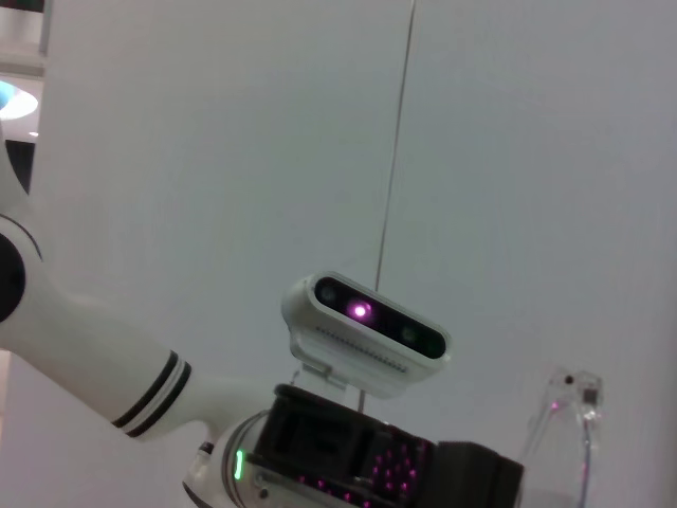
(1) In this image, is the surface at (273, 275) over 100 cm away from the camera?
Solution: no
(2) Can you measure the surface at (128, 235) to the surface at (609, 376)?
Solution: distance from the surface at (128, 235) to the surface at (609, 376) is roughly 49.3 cm
(3) Estimate the camera's range to the surface at (609, 376).
Solution: By my estimate, the surface at (609, 376) is 62.5 cm from the camera.
(4) How far back from the lens is the surface at (128, 235)?
Solution: The range from the camera to the surface at (128, 235) is 64.7 cm.
(5) Tell me how far into the scene the surface at (520, 333) sits, measured from the camera.
Solution: Looking through the camera, the surface at (520, 333) is about 62.9 cm away.
(6) Range to the surface at (364, 129)?
Solution: Measured from the camera, the surface at (364, 129) is 63.8 cm away.
